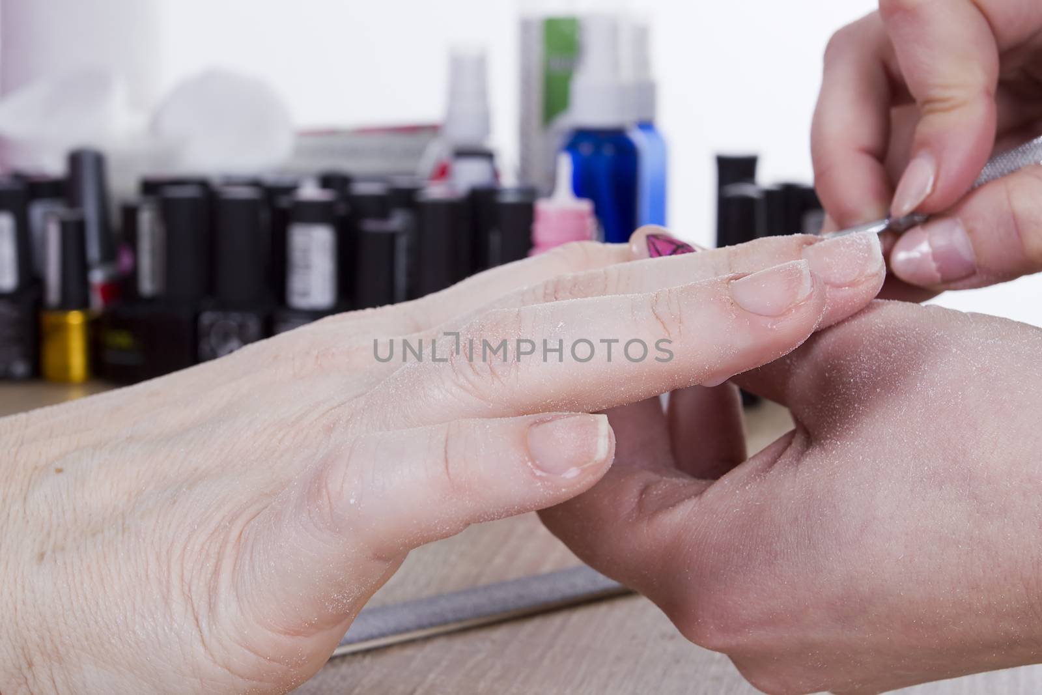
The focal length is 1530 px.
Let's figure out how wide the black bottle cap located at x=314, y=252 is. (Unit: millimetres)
In reality, the black bottle cap located at x=314, y=252 is 23 mm wide.
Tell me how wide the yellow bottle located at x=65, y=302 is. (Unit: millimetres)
Width-wise, the yellow bottle located at x=65, y=302 comes in at 20 mm.
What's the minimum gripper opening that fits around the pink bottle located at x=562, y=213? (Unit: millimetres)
The pink bottle located at x=562, y=213 measures 25 mm across.
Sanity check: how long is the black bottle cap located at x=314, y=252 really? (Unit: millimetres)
The longest measurement of the black bottle cap located at x=314, y=252 is around 51 mm.
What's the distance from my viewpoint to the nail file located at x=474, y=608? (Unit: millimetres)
The estimated depth of the nail file located at x=474, y=608 from the camera is 455 mm.
